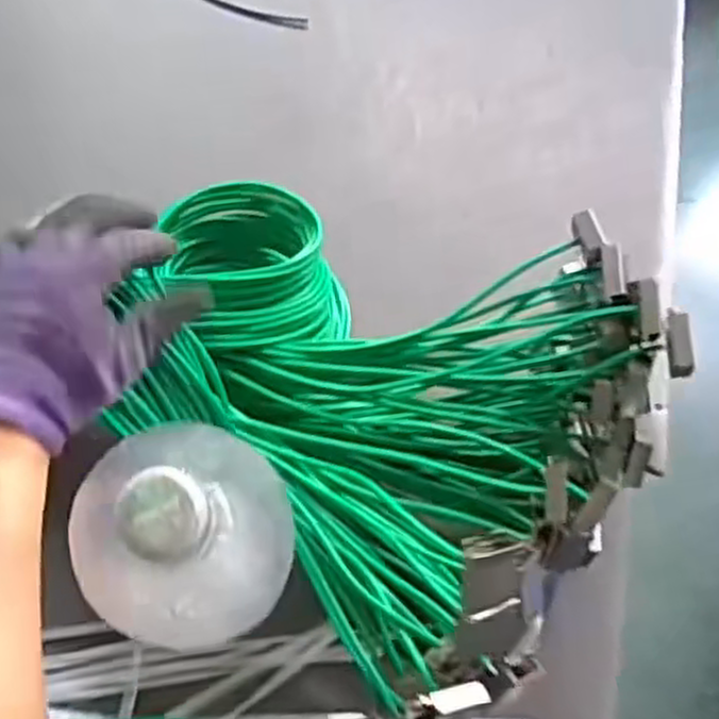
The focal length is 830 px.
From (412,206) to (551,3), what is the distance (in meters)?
0.26

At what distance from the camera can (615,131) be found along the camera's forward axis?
766mm

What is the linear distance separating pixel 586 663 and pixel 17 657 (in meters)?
0.39

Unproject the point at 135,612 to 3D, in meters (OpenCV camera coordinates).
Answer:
(-0.097, 0.109, 0.348)

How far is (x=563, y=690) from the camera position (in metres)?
0.57

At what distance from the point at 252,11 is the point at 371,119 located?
0.17 metres

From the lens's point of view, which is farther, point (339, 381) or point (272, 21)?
point (272, 21)

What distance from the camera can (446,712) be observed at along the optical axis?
399 millimetres

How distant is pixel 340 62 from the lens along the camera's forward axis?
807 mm

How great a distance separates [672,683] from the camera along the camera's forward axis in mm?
1328

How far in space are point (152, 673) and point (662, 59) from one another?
0.70 m

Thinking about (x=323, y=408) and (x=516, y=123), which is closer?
(x=323, y=408)

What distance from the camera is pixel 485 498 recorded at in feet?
1.72

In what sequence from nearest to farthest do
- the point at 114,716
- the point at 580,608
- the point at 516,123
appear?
1. the point at 114,716
2. the point at 580,608
3. the point at 516,123

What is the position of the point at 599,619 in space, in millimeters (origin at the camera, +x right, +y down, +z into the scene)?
(165, 182, 598)

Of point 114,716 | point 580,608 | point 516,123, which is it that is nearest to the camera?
point 114,716

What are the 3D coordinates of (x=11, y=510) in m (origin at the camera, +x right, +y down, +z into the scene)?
(-0.159, 0.069, 0.362)

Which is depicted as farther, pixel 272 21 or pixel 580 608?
pixel 272 21

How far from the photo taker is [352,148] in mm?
783

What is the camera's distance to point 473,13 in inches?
33.32

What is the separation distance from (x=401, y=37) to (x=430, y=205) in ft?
0.60

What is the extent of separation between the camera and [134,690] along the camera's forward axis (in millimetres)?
531

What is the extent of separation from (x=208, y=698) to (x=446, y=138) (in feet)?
1.71
